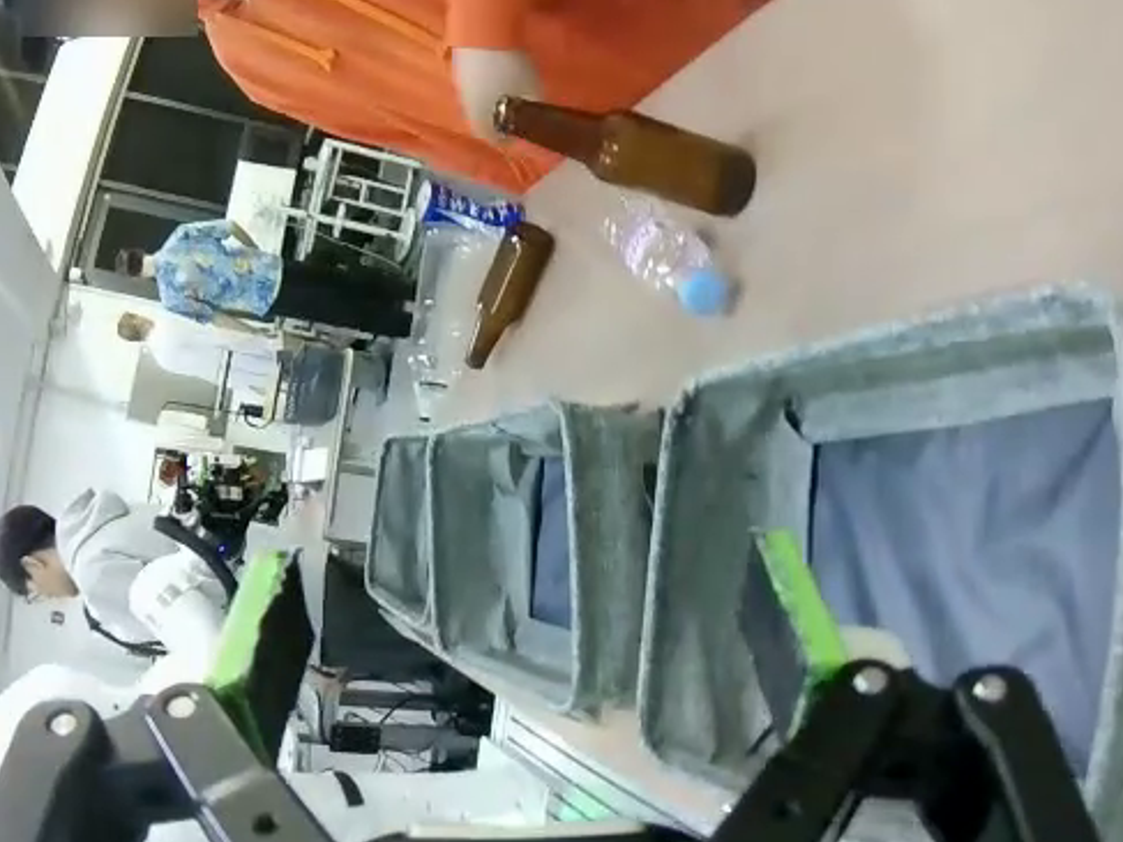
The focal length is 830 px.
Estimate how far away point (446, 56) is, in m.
0.846
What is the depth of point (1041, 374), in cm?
31.7
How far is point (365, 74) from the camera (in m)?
0.891
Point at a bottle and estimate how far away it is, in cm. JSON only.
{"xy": [628, 148], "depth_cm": 54.7}
